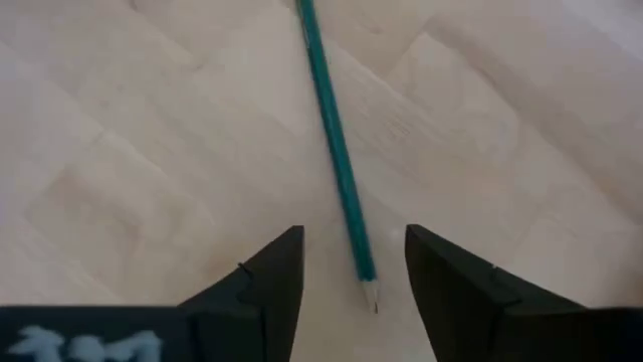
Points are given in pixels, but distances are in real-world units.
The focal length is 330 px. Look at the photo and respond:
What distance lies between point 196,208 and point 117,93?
0.06 m

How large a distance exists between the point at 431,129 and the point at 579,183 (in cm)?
7.3

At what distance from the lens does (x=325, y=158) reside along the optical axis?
5.52 inches

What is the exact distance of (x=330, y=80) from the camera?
14.7cm

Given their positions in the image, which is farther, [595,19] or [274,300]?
[595,19]

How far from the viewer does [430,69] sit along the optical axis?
152 millimetres

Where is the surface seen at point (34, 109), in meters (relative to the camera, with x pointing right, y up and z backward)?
(-0.121, 0.031, -0.134)

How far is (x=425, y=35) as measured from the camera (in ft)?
0.51

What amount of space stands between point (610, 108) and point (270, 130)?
0.16 metres

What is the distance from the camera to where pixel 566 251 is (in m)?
0.14

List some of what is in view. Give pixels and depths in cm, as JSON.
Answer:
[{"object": "dark green pencil", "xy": [337, 151], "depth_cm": 14.0}]

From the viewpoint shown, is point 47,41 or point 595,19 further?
point 595,19

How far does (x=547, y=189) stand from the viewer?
0.14 m

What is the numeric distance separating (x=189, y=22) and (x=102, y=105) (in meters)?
0.05

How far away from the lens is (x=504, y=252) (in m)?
0.14

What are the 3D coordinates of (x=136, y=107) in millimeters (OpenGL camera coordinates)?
(-80, 32, -138)

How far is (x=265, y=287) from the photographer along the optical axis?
6.5 cm

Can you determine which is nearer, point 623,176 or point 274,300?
point 274,300
